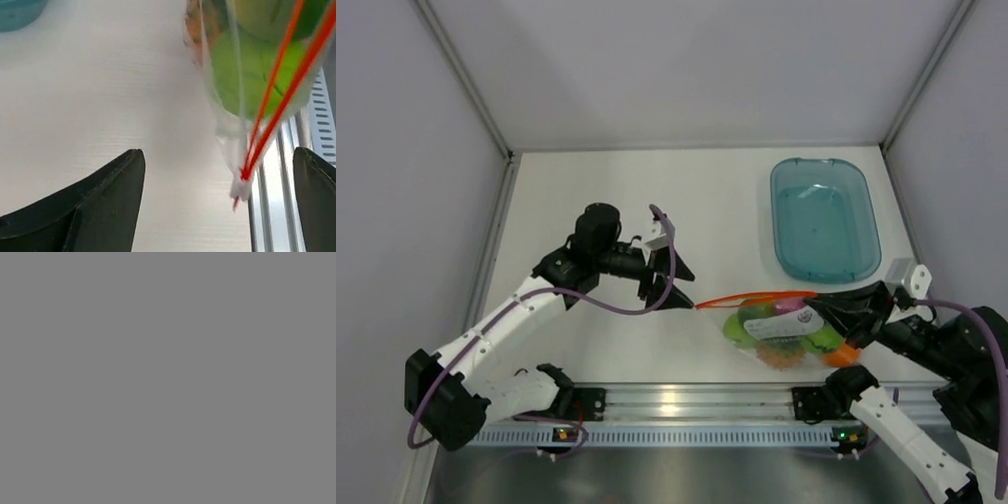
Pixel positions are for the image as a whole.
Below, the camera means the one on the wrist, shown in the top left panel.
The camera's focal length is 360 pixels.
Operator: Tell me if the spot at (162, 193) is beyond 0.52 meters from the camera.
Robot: No
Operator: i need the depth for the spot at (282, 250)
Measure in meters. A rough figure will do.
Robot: 0.38 meters
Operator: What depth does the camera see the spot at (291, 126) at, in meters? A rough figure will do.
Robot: 0.45 meters
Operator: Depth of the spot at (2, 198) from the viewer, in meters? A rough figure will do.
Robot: 0.37 meters
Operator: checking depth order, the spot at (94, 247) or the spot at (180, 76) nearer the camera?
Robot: The spot at (94, 247)
